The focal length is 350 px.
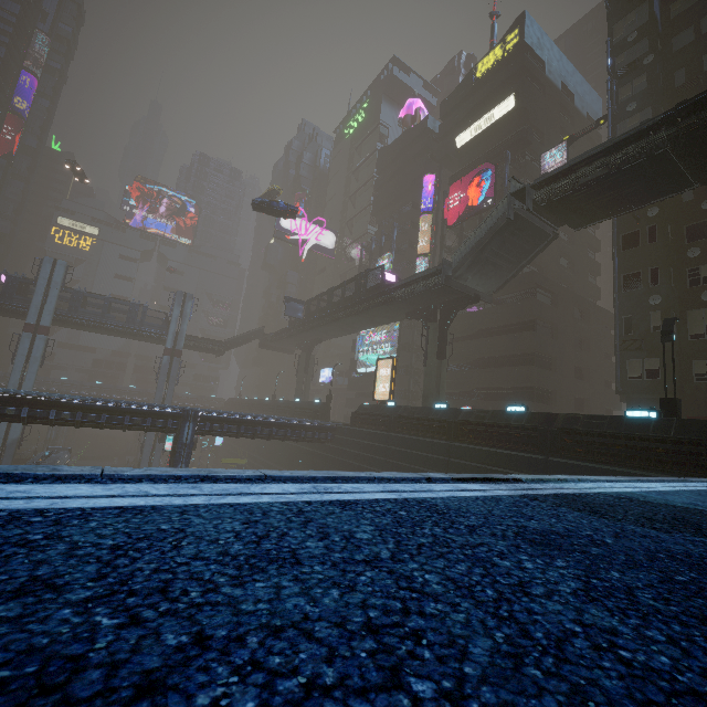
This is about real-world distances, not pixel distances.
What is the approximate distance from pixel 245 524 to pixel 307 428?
1189 inches

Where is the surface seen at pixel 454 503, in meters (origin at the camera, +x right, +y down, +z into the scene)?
(0.87, 1.29, 3.04)

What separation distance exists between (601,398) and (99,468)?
4264 centimetres

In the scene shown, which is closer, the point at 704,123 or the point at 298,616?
the point at 298,616

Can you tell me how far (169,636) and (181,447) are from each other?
28500 mm

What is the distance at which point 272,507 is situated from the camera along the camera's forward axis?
2.27 metres

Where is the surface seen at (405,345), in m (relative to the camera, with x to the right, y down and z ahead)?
(6.78, -1.07, 45.69)

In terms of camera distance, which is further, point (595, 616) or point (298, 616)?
point (595, 616)

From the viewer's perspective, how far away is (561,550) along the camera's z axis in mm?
2047

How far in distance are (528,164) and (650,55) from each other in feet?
35.0

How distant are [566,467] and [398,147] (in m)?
53.2

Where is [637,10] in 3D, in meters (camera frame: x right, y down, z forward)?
(21.65, -26.11, 26.91)

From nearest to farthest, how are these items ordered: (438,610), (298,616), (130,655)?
(130,655) < (298,616) < (438,610)

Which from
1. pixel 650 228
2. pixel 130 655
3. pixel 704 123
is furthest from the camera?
pixel 650 228

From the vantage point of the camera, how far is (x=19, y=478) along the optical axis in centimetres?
235

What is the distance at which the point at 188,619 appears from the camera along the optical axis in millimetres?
1019

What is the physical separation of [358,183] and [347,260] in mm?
16601

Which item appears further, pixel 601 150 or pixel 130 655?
pixel 601 150

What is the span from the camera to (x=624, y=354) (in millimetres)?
23266

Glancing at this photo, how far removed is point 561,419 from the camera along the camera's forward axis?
56.5 feet

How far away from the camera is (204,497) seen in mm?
2328

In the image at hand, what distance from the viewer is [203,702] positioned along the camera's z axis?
743mm
